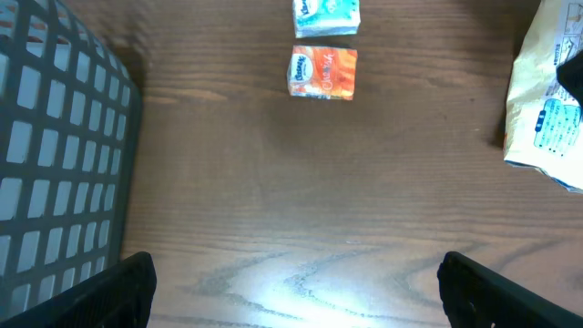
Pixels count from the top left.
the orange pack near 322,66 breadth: 2.8 inches
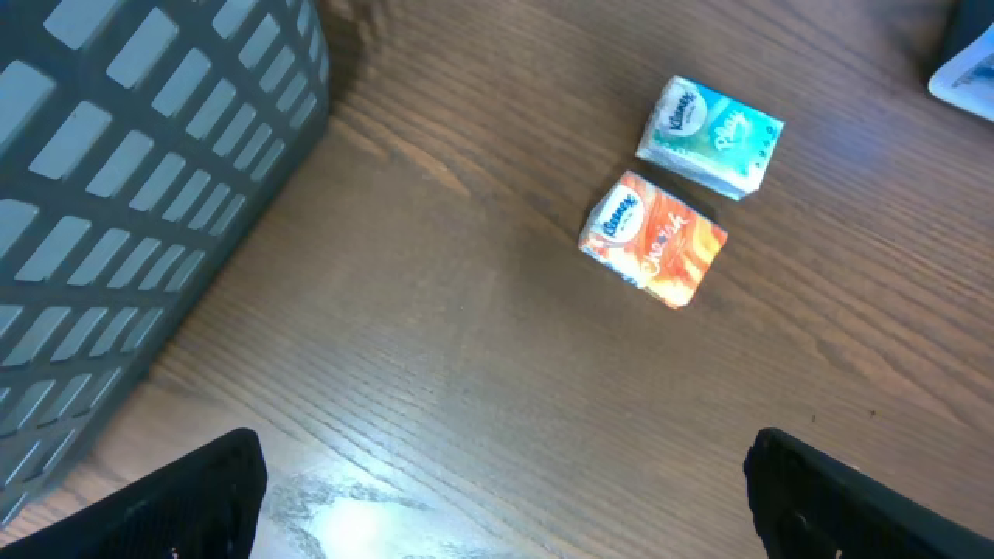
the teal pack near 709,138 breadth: 2.0 inches
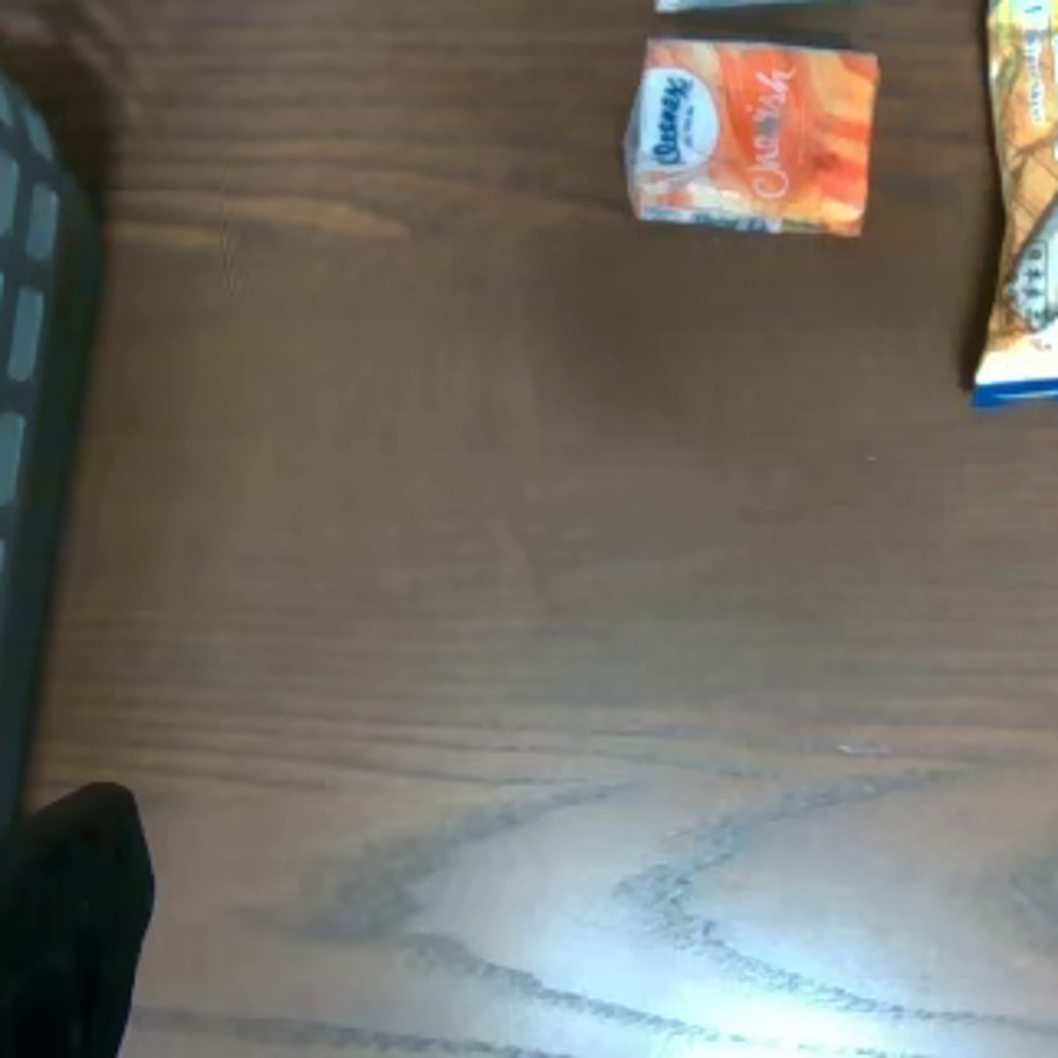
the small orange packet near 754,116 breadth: 2.8 inches
